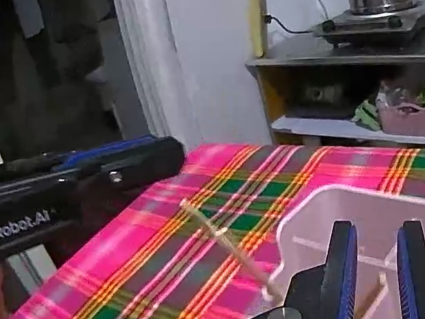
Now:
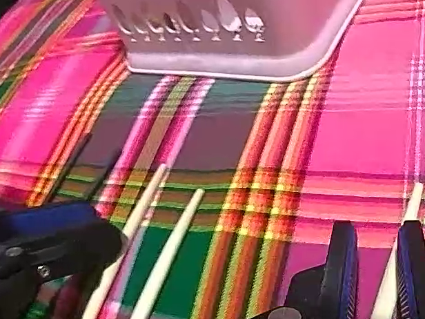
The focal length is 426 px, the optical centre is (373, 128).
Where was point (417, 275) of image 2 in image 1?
on the gripper
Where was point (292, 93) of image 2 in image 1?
out of view
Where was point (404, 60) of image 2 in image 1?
out of view
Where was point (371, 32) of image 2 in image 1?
out of view
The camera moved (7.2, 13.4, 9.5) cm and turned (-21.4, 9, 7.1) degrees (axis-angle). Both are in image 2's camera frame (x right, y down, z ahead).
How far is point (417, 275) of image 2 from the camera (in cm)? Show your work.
In image 1: it moves with the camera, so can't triangulate
Estimated depth ≈ 9.4 cm
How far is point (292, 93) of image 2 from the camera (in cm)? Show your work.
In image 1: out of view, so can't triangulate
Estimated depth ≈ 19.9 cm
